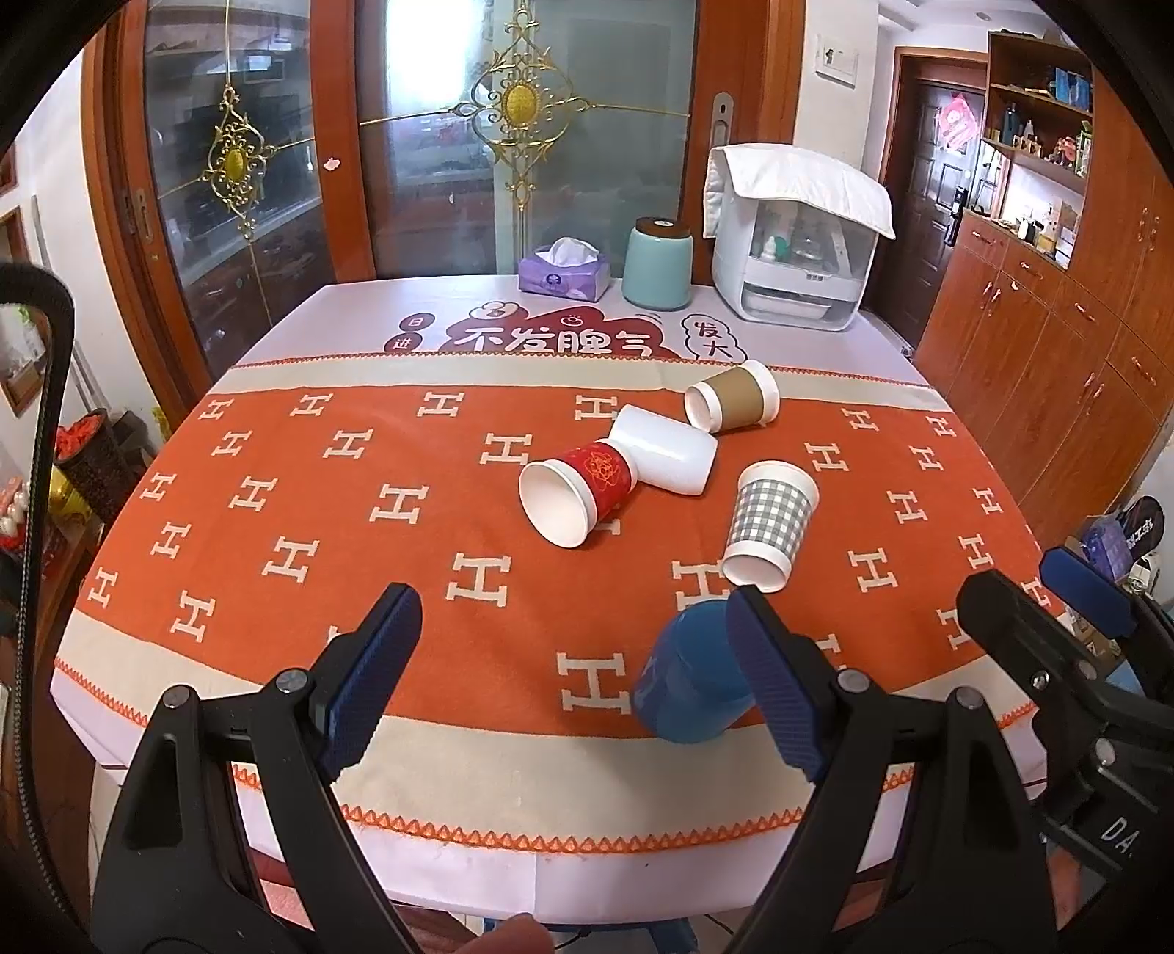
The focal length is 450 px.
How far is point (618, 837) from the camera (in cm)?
20.6
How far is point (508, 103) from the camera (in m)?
0.612
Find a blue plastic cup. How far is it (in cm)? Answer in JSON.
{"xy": [690, 693], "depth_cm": 20.1}
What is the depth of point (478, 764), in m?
0.239
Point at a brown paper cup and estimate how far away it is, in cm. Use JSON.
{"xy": [739, 395], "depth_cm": 45.2}
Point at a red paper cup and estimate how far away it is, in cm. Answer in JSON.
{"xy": [569, 492], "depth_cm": 34.8}
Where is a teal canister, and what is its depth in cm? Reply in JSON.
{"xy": [658, 266], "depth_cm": 66.3}
